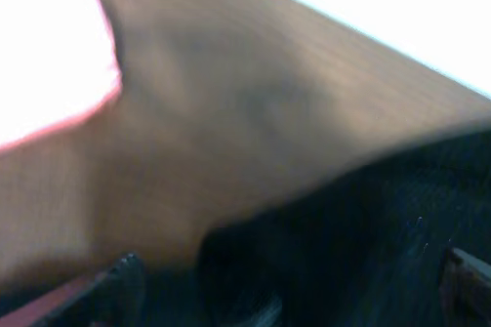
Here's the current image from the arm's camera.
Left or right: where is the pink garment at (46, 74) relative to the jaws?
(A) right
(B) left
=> (B)
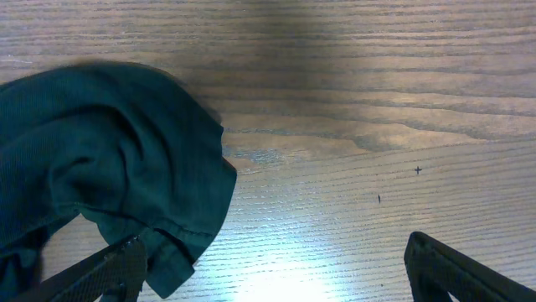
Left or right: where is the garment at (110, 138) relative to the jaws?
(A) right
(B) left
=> (B)
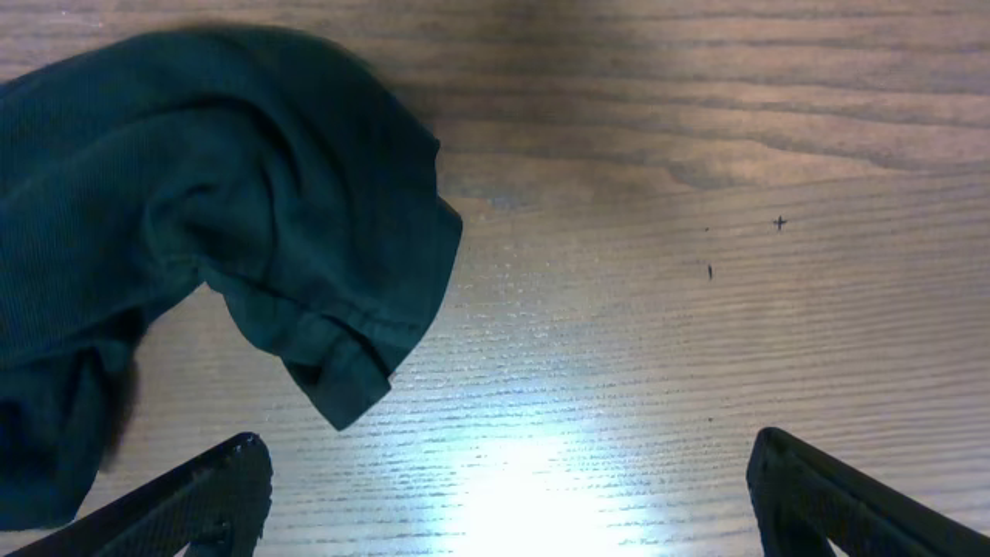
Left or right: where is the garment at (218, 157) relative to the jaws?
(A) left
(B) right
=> (A)
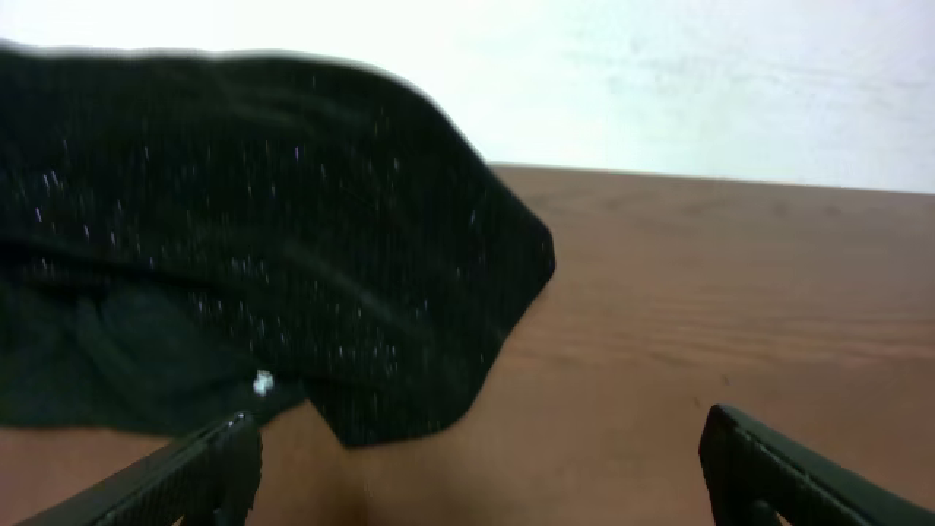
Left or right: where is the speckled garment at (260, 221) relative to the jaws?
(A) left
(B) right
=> (A)
